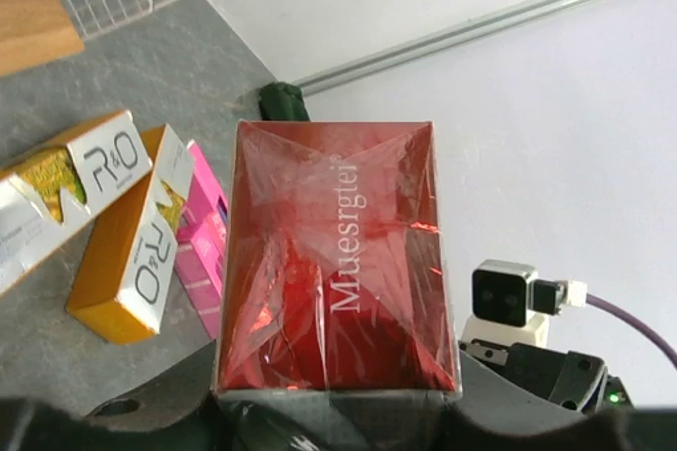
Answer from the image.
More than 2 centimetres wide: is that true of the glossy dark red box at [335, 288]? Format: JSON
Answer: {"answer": true}
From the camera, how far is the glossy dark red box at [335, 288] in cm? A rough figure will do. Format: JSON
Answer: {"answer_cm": 8}
